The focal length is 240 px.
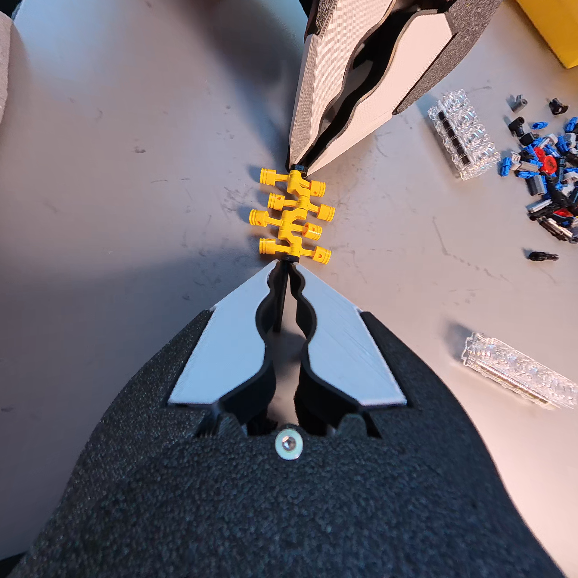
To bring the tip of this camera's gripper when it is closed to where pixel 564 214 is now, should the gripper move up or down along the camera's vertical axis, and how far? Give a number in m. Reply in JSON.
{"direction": "up", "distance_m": 0.048}

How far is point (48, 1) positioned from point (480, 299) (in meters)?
0.36

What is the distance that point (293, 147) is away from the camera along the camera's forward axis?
0.502 feet

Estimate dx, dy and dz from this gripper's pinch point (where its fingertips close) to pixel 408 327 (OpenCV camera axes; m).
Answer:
(0.081, 0.040, 0.011)

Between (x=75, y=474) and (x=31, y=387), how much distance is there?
0.359 ft

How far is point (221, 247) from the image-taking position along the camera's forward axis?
15.2 cm

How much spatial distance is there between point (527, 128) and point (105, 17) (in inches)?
13.82

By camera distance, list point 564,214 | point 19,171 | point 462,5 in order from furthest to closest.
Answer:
point 564,214
point 19,171
point 462,5

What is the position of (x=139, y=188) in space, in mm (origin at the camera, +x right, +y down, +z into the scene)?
(-92, -62, 150)

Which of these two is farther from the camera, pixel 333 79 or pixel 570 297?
pixel 570 297

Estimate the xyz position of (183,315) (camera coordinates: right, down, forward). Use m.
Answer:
(-0.061, 0.015, 0.140)

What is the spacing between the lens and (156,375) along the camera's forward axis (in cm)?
7.0

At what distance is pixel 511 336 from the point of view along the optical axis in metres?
0.18

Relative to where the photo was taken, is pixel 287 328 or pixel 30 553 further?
pixel 287 328

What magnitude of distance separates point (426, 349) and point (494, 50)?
0.985 ft

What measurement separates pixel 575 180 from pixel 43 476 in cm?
42.3

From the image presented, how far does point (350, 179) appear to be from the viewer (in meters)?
0.18

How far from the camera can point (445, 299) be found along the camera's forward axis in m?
0.17

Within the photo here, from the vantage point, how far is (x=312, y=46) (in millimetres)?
120

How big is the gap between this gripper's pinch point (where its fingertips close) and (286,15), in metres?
0.21

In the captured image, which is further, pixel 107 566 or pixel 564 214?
pixel 564 214

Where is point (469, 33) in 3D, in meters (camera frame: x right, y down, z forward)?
(0.094, -0.133, 0.126)

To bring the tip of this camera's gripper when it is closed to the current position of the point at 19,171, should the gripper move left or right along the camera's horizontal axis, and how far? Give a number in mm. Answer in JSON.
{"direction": "left", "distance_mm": 155}

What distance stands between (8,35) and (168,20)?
3.87 inches

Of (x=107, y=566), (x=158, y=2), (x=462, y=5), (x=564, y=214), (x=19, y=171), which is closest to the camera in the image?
(x=107, y=566)

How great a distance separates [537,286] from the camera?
7.43 inches

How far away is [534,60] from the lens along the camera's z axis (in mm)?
243
